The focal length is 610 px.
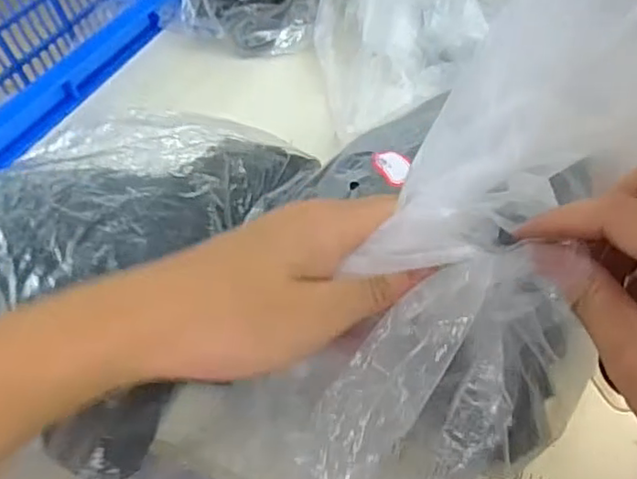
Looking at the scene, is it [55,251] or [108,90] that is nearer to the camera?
[55,251]

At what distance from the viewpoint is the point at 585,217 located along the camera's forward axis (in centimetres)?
20.4

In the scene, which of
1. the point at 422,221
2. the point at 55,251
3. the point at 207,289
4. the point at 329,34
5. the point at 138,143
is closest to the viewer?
the point at 207,289

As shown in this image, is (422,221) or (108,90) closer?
(422,221)

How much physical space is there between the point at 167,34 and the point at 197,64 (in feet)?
0.191

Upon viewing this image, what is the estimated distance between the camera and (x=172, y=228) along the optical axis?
0.957 ft

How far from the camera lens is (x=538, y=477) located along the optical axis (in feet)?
1.036

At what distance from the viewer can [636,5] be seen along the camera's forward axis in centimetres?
20.8

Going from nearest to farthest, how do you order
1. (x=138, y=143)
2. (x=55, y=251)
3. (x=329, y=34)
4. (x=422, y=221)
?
(x=422, y=221) → (x=55, y=251) → (x=138, y=143) → (x=329, y=34)

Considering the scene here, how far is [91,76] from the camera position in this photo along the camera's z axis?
0.556 meters

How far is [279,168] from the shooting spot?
1.196 ft

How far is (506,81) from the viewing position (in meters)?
0.226

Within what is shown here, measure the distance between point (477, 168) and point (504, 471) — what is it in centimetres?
13.7

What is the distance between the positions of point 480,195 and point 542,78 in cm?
5.1

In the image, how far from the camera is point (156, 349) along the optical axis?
0.205 metres

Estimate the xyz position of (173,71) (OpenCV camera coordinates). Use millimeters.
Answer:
(-120, -145, 549)

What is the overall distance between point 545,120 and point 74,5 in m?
1.004

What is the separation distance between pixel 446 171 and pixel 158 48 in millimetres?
419

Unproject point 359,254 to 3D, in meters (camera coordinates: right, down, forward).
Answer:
(0.016, 0.005, 0.221)

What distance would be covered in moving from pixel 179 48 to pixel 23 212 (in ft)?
0.986

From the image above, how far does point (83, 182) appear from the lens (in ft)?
1.059

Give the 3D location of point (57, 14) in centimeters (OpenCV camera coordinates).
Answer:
(-39.9, -35.5, 103.0)

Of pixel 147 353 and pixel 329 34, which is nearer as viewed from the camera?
pixel 147 353
